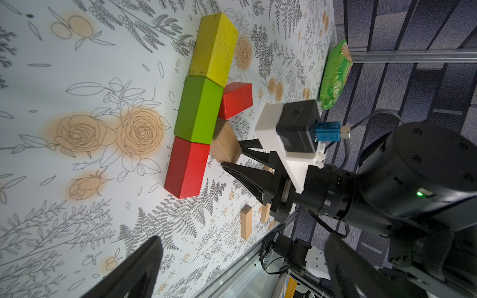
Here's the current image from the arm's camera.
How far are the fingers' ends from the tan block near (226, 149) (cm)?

approx. 13.1 cm

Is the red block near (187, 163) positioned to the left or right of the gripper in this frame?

left

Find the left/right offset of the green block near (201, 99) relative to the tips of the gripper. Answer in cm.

left: 3.9 cm

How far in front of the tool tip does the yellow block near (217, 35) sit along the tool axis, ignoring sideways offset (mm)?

approx. 128 mm

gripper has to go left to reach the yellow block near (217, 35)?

yes

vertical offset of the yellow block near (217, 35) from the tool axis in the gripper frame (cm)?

up: 10.6 cm

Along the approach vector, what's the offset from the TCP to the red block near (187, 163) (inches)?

approx. 3.3 in

